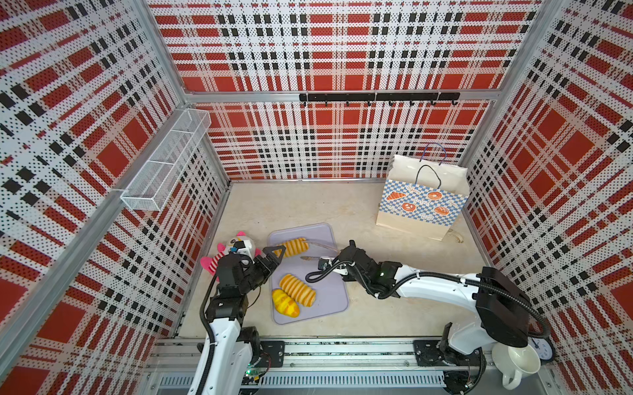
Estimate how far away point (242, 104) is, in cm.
95.3
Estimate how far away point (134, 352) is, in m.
0.69
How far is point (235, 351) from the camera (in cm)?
61.1
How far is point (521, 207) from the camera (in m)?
0.85
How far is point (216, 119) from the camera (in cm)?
100.5
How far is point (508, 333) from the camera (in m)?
0.43
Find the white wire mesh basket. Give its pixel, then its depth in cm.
(150, 190), 69.2 cm
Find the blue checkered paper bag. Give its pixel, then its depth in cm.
(423, 196), 86.5 cm
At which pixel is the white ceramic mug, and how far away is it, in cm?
(514, 382), 64.8 cm
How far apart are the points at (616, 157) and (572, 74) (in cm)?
27.0
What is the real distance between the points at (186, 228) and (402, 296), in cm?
83.4
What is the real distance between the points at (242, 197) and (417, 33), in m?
0.97
